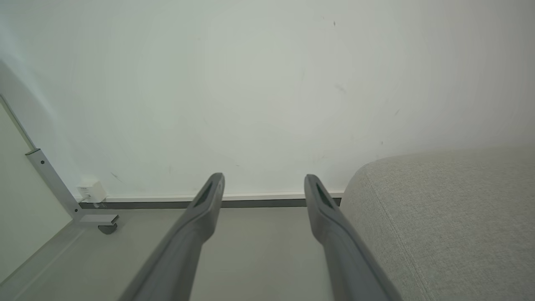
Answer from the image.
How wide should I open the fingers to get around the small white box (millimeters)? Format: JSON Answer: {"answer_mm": 94}
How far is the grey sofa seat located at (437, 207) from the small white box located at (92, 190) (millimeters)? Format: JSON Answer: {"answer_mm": 1145}
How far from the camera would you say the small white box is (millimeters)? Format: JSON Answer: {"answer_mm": 861}
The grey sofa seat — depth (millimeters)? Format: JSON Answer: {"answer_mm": 273}
